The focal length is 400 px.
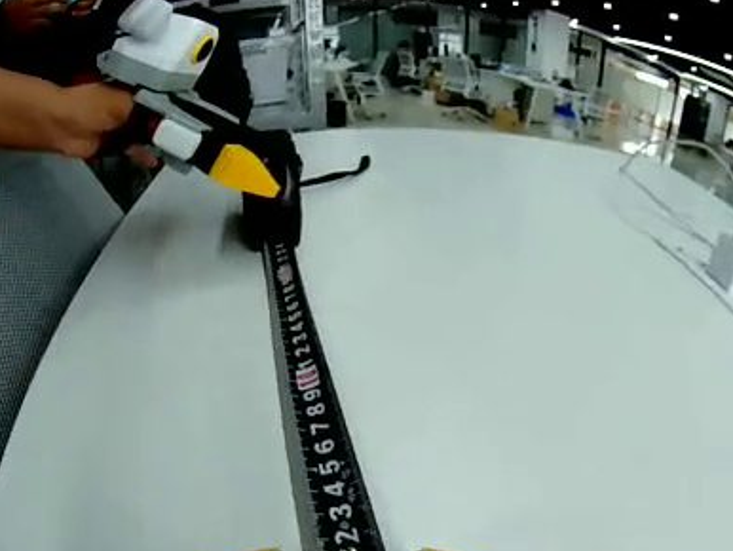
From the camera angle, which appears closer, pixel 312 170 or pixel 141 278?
pixel 141 278

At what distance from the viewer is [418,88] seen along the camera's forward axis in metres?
4.518

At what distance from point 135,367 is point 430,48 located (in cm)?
551.0

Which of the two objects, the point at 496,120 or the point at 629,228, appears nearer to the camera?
the point at 629,228

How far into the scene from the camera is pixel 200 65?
0.274 meters

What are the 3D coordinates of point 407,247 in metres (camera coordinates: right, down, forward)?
(0.031, -0.022, 0.311)

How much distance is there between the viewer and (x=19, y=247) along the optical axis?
0.246 metres

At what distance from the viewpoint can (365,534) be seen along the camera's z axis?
116 mm

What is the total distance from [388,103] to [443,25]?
69.47 inches

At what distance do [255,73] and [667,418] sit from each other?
1.312 m

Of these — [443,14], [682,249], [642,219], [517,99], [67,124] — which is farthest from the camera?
[443,14]

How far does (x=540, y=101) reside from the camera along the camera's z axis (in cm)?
389.9

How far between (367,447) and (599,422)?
12.3cm

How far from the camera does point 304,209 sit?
1.203 feet

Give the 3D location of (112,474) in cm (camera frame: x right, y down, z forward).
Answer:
(-11.7, 8.6, 14.1)

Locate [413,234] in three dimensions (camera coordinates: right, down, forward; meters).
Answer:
(0.038, -0.034, 0.332)

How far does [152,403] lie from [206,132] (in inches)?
7.11

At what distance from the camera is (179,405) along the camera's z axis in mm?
178

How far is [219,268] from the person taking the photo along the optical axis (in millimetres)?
286

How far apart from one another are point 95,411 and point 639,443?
29.1cm

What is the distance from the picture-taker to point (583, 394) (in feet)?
0.631

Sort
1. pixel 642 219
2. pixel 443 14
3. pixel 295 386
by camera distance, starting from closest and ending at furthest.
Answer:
1. pixel 295 386
2. pixel 642 219
3. pixel 443 14
